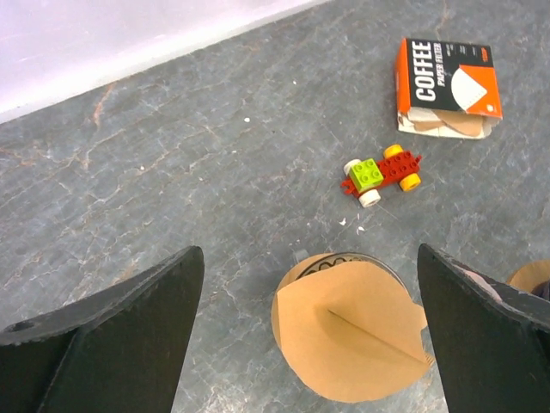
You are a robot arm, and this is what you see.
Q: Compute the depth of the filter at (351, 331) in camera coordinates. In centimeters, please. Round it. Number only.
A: 32
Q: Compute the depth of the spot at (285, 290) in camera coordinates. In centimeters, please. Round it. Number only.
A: 27
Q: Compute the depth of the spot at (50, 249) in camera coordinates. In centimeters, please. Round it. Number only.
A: 48
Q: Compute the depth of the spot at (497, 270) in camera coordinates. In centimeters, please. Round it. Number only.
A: 46
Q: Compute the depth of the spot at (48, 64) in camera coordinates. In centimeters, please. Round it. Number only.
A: 53
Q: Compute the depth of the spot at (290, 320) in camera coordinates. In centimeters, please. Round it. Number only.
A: 27
